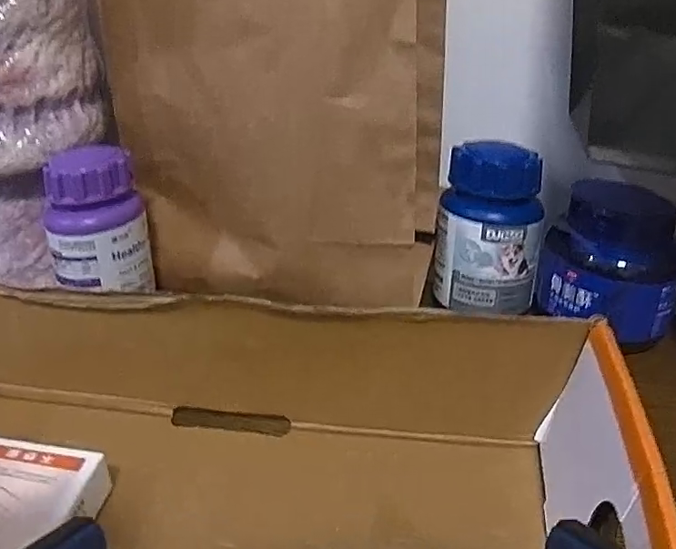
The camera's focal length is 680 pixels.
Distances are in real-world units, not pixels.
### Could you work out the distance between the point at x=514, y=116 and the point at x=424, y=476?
9.5 inches

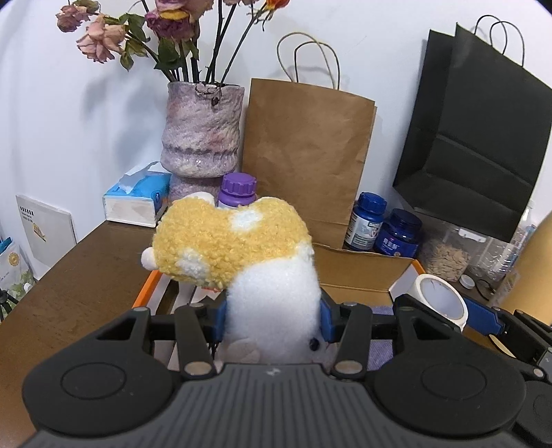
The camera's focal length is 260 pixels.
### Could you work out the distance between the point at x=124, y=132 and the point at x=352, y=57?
20.0 inches

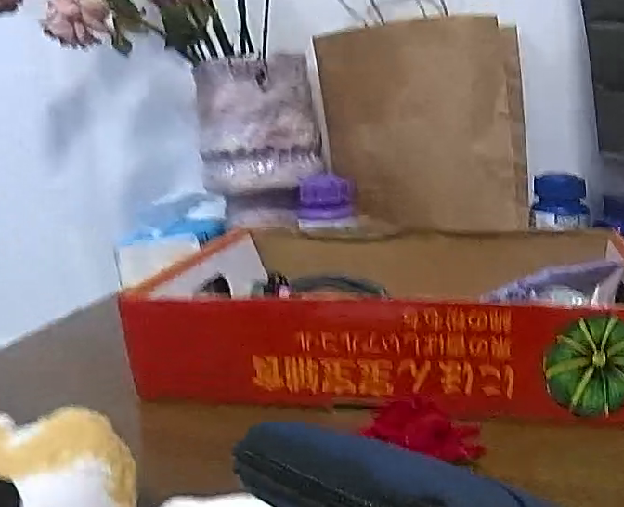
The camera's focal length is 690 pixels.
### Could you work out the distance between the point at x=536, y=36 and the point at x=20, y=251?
32.5 inches

